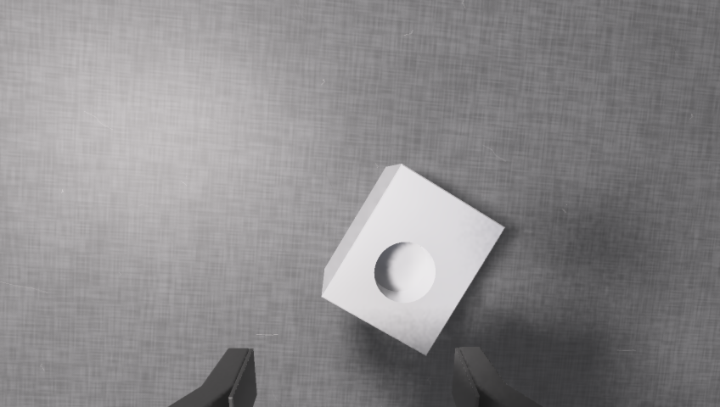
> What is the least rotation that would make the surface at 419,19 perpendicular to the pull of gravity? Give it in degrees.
Roughly 0°
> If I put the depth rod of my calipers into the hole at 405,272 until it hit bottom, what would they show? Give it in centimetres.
Roughly 1.5 centimetres
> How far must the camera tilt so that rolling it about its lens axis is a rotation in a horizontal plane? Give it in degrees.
Roughly 6°
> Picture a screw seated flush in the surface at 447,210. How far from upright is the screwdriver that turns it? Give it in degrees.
Roughly 0°
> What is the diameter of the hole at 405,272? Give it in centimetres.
Roughly 2.5 centimetres
